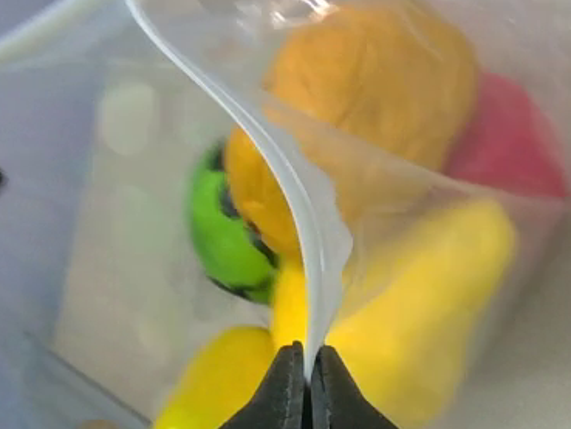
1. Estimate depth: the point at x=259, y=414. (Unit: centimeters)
The camera is 10.6 cm from the point at x=259, y=414.
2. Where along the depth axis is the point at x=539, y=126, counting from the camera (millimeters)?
Estimated at 329 mm.
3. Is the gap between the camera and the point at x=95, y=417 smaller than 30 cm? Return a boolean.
False
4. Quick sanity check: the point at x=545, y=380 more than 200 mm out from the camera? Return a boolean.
True
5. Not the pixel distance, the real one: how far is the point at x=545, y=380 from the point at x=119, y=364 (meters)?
My estimate is 0.356 m.
